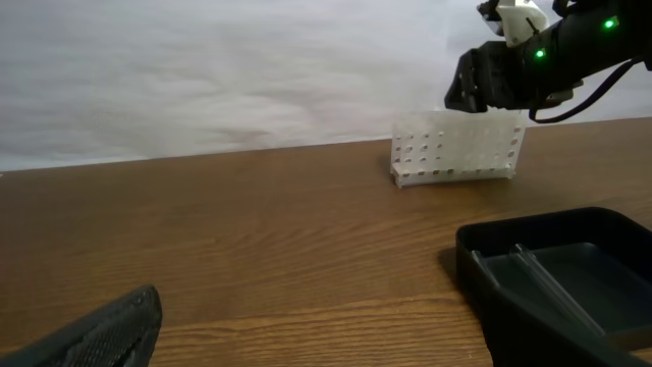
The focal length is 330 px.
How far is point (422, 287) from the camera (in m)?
0.324
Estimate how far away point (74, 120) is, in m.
0.581
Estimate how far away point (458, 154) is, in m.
0.475
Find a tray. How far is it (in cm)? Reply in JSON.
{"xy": [479, 245], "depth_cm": 34.7}
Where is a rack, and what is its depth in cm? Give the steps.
Pixel: (459, 150)
Edges: (391, 151), (521, 140)
Size in pixels = sqrt((521 - 391)^2 + (151 - 140)^2) = 130 px
True size: about 18.7 cm
Distance = focal length * true size / size in pixels = 330 * 18.7 / 130 = 47.5 cm
